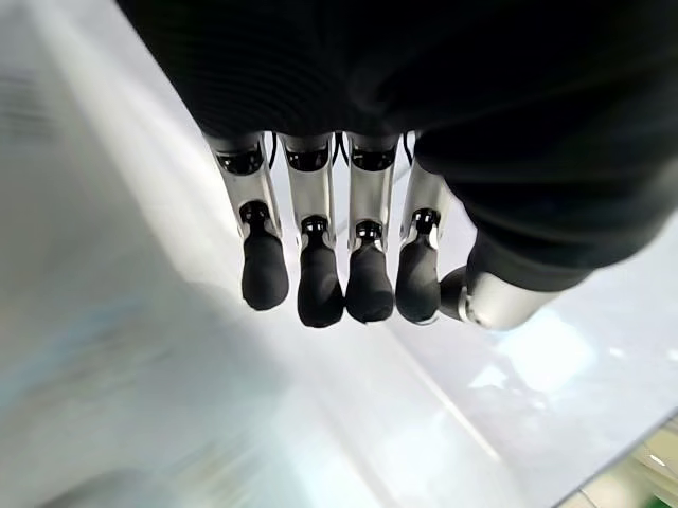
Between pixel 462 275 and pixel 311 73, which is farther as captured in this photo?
pixel 462 275

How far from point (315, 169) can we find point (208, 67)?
6.0cm

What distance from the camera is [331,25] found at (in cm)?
5.1

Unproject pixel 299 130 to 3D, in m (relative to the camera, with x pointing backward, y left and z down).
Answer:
(-0.078, 0.010, -0.034)

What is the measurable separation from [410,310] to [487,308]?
2.5cm

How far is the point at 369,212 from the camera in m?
0.14

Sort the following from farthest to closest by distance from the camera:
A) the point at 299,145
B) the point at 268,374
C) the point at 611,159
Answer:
the point at 268,374 → the point at 299,145 → the point at 611,159

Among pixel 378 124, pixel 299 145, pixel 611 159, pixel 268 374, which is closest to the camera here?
pixel 611 159

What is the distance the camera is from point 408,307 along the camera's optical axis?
4.52 inches

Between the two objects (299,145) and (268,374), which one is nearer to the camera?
(299,145)

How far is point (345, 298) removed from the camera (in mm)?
130

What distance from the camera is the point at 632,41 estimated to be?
0.04m

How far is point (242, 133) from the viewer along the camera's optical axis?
0.08 meters

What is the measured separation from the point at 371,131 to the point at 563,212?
0.04 m

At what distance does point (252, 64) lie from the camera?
0.06 meters

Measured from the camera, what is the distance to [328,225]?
14.3 cm

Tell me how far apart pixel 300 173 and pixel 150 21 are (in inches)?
2.76

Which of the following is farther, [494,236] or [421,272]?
[421,272]

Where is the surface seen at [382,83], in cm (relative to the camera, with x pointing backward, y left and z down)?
(-5.6, -0.7, -3.3)

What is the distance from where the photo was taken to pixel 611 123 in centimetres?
4.6

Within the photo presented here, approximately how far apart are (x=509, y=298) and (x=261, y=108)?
0.08 metres

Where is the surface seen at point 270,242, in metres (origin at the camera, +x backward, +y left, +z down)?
(-0.120, 0.026, -0.012)
